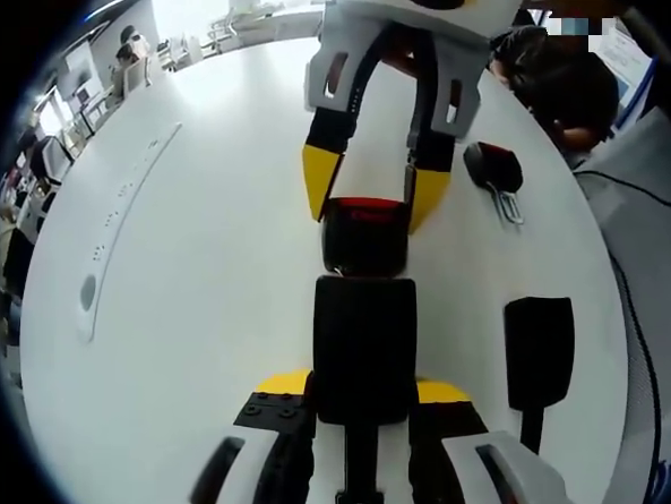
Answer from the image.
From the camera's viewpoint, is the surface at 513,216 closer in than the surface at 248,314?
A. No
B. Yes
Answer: A.
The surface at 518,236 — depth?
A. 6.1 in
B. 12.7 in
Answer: A.
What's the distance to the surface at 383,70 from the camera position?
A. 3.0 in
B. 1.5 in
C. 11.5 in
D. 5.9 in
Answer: C.
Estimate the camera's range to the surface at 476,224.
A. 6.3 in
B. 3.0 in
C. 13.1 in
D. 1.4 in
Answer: A.
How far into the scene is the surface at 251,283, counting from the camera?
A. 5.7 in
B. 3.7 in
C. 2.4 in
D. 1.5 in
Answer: A.
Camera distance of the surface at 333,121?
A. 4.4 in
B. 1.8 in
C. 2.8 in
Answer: A.
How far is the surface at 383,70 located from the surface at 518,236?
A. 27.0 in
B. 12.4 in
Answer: B.
